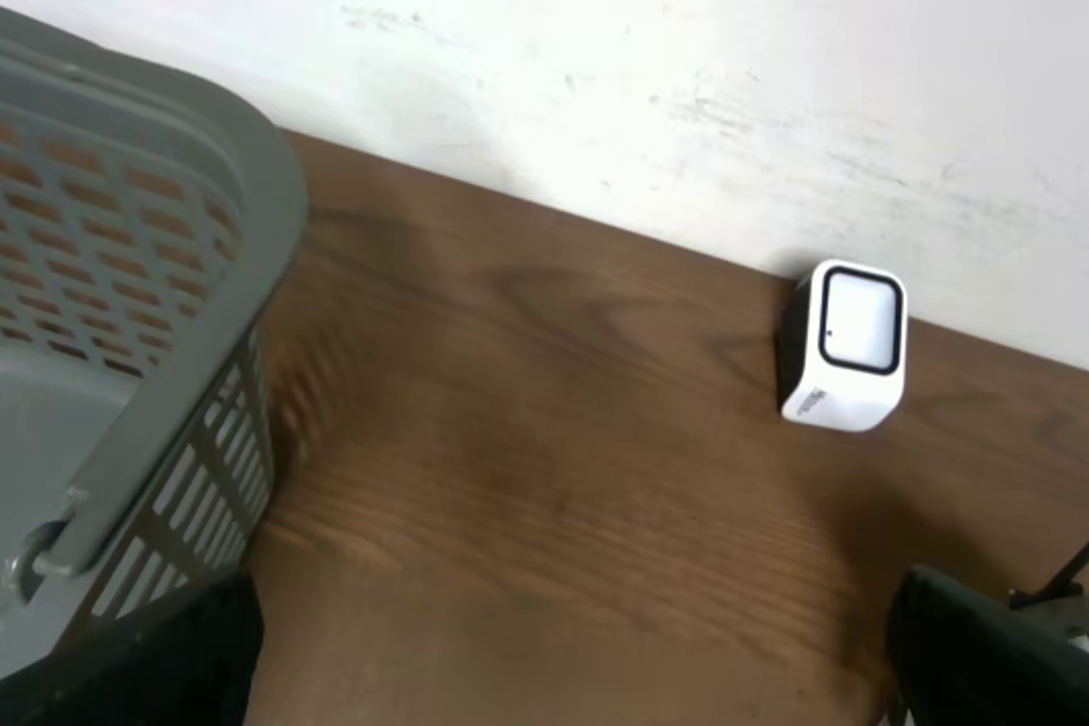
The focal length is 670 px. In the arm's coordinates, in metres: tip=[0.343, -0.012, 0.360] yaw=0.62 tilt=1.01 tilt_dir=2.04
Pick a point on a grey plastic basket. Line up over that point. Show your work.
Grey plastic basket: at (109, 194)
Going straight down, the gripper lands at: (425, 721)
Gap right in the image ≈ -0.184 m
Gap up in the image ≈ 0.210 m
Image right, in the arm's axes = (cos(yaw), sin(yaw)) = (cos(0.62), sin(0.62)) = (0.814, 0.581)
Image up, in the arm's axes = (-sin(yaw), cos(yaw)) = (-0.581, 0.814)
Move = gap right · image right + gap up · image up = -0.184 · (0.814, 0.581) + 0.210 · (-0.581, 0.814) = (-0.272, 0.064) m
Target = tip + move = (0.343, -0.012) + (-0.272, 0.064) = (0.071, 0.052) m
Length of the move = √((-0.272)² + 0.064²) = 0.279 m
Already lined up (within 0.02 m)? 0.279 ≥ 0.02, so no
